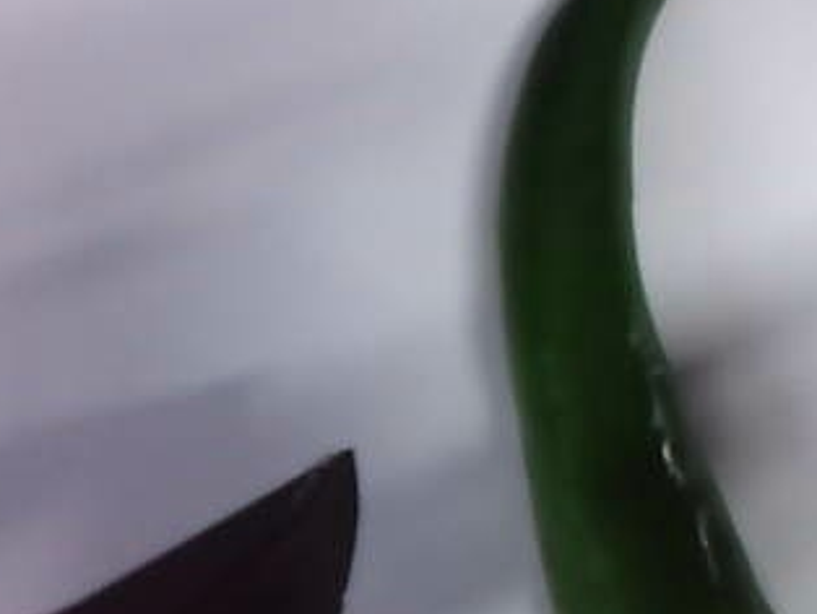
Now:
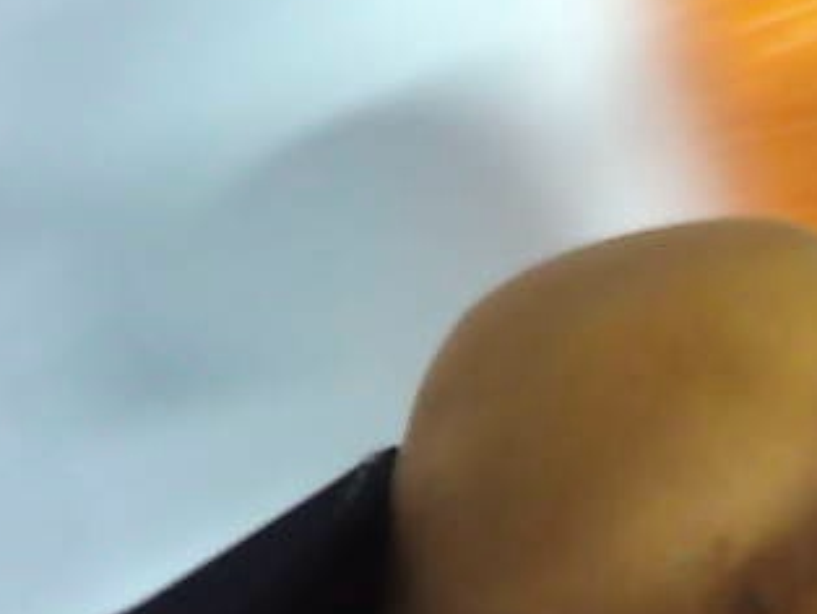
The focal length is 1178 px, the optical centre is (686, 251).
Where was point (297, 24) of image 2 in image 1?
out of view
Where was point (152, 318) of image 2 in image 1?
out of view
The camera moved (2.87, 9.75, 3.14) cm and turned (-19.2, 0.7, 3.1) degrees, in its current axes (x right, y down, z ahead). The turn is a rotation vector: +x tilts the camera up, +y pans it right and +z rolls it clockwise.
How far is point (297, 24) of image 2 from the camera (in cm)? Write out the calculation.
Same point in image 1: out of view, so can't triangulate
Estimated depth ~ 18.4 cm
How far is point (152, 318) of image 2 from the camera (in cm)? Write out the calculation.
Same point in image 1: out of view, so can't triangulate
Estimated depth ~ 19.1 cm
